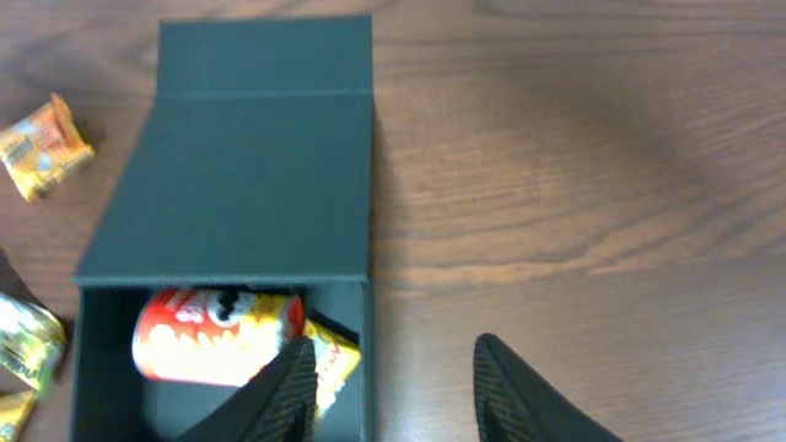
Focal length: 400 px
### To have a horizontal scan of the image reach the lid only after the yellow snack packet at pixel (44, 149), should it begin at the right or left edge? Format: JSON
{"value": "left"}

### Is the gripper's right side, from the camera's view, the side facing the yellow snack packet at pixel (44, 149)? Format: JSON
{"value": "no"}

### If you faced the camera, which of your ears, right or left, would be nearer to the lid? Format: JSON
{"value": "right"}

